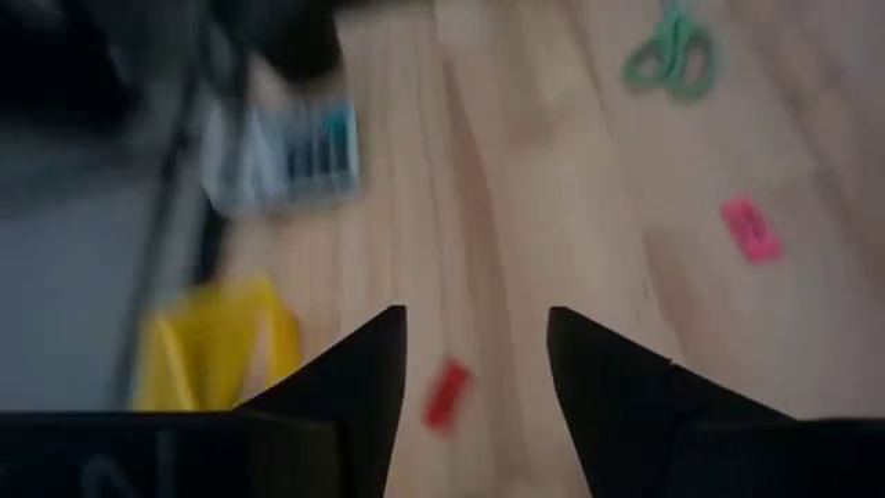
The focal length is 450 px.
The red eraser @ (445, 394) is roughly 2.6 centimetres across.
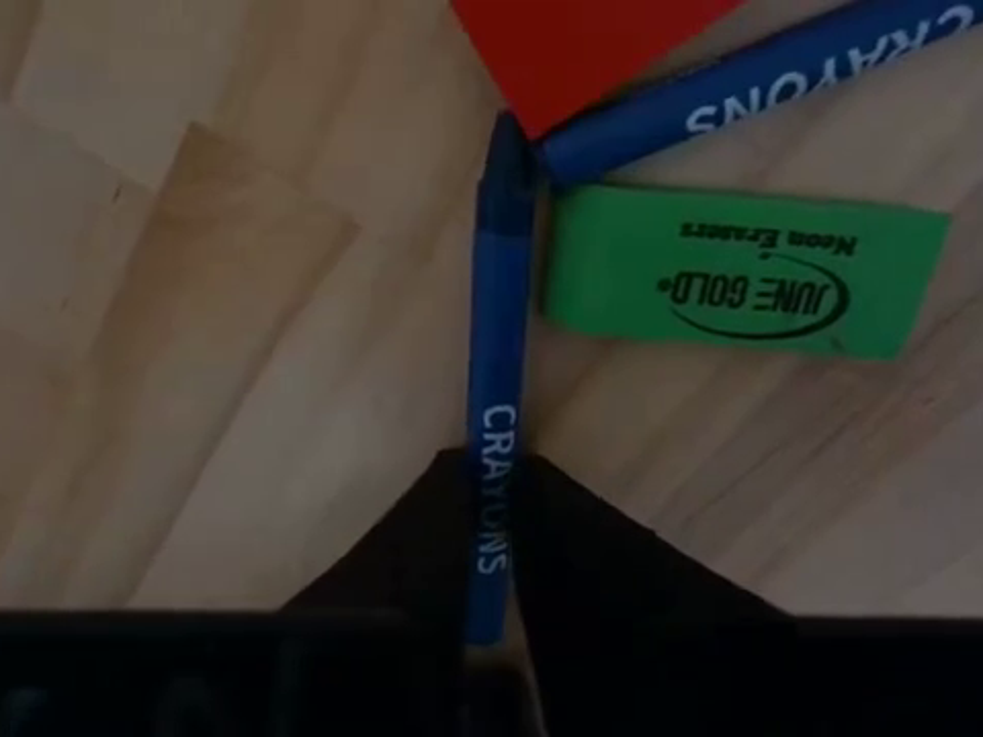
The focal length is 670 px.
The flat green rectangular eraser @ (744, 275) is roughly 2.0 centimetres across.
